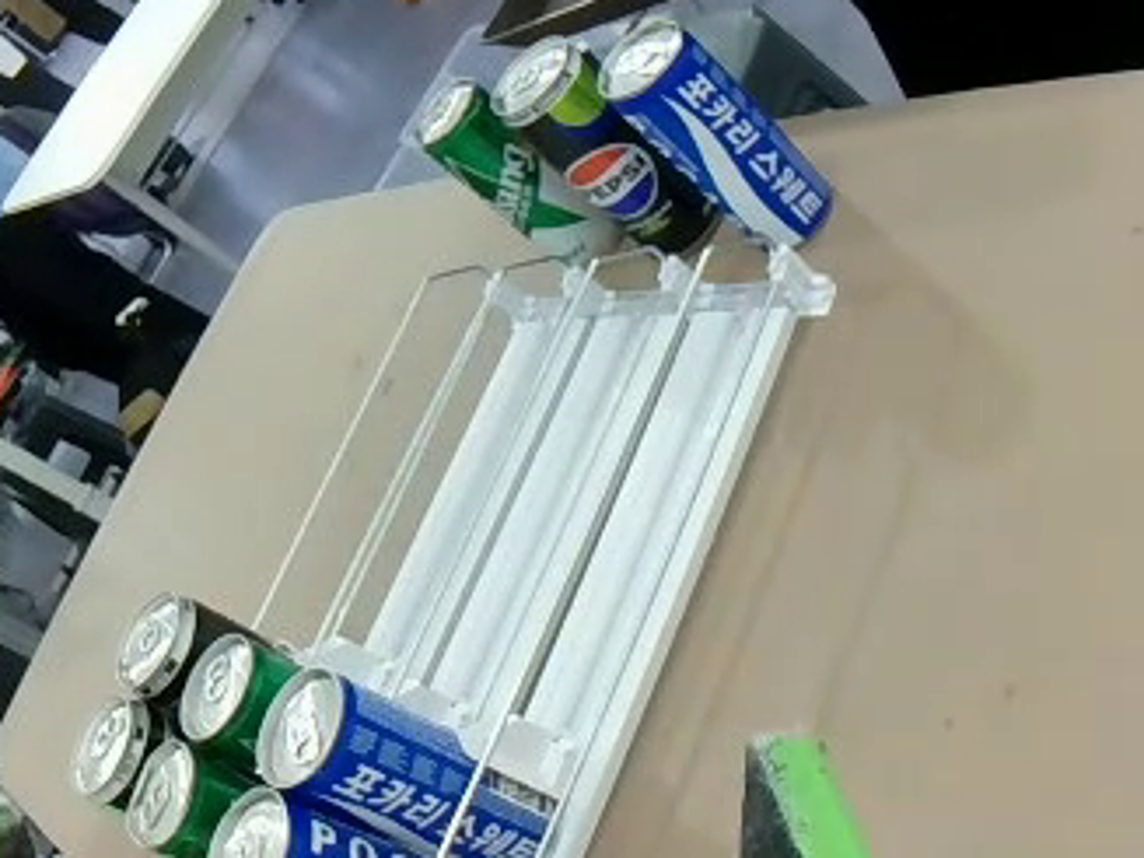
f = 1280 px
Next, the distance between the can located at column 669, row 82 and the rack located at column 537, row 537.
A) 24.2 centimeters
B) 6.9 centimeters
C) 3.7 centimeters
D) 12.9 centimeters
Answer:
A) 24.2 centimeters
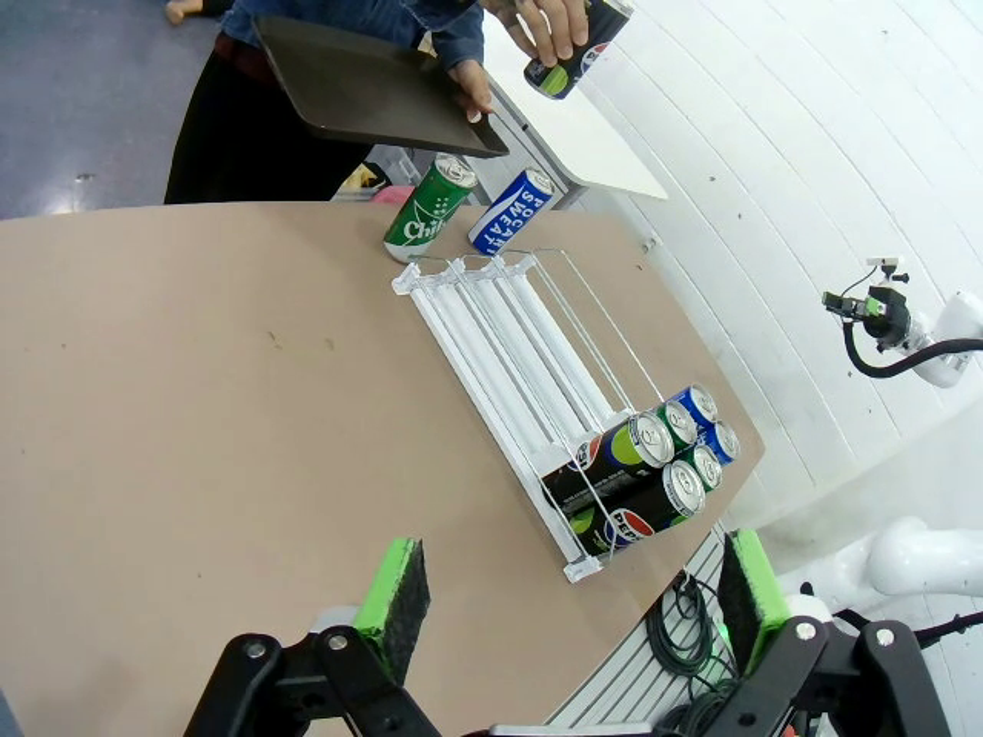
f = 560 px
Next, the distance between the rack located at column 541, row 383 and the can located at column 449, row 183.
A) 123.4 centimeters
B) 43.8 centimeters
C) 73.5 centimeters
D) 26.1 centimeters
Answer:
D) 26.1 centimeters
